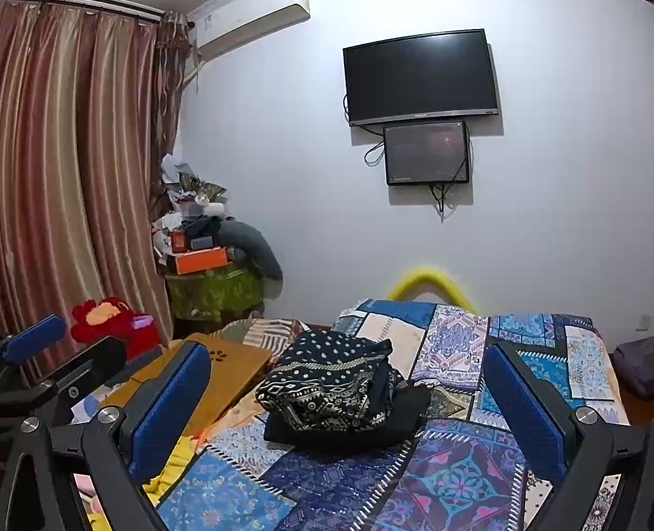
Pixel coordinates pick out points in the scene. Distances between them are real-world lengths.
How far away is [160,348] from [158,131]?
146.6cm

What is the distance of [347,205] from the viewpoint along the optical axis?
1.696 metres

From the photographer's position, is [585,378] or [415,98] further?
[415,98]

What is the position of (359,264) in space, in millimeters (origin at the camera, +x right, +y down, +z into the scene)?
(172, -7, 1751)

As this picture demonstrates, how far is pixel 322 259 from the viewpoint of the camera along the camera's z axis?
1.844 meters

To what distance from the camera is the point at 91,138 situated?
1401mm

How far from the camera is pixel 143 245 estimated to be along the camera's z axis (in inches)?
67.77

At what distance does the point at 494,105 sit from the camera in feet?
3.880

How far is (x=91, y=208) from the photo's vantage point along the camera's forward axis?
1.469 m

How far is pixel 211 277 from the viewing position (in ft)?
5.404

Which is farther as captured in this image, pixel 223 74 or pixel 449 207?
pixel 223 74

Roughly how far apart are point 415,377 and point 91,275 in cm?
167.5

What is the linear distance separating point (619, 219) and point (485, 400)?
1.287 metres

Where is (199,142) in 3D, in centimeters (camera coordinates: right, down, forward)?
(-89.7, -84.4, 204.1)

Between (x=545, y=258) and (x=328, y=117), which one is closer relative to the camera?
(x=545, y=258)

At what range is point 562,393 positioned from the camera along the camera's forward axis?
0.544m

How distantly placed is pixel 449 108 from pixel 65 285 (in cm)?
211.1
